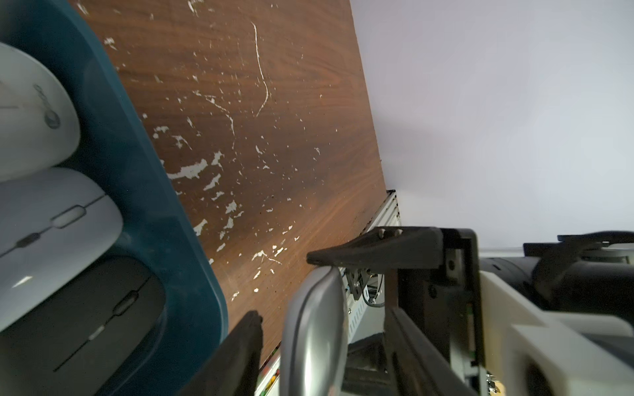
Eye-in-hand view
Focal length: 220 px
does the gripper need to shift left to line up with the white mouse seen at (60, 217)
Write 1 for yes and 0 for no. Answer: 1
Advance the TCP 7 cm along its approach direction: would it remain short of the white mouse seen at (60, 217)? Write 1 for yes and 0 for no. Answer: 0
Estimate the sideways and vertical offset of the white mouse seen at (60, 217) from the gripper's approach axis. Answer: 14.4 cm left / 2.2 cm up
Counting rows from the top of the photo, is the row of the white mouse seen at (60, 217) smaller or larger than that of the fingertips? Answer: smaller
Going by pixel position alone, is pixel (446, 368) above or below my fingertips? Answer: below
